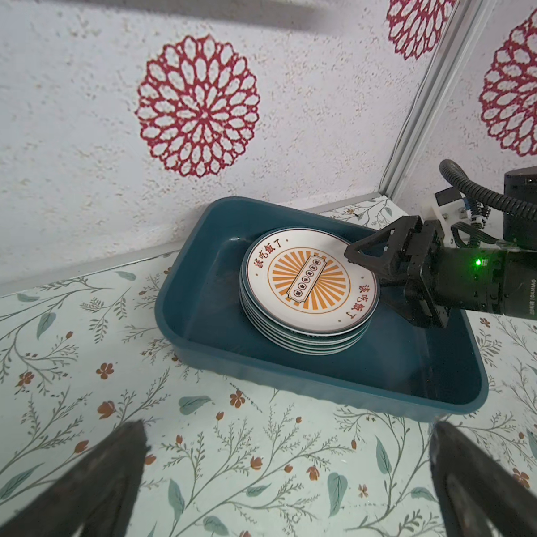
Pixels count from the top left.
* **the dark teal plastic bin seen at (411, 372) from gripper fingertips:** 338 mm
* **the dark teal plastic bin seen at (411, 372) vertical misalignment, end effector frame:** 196 mm down
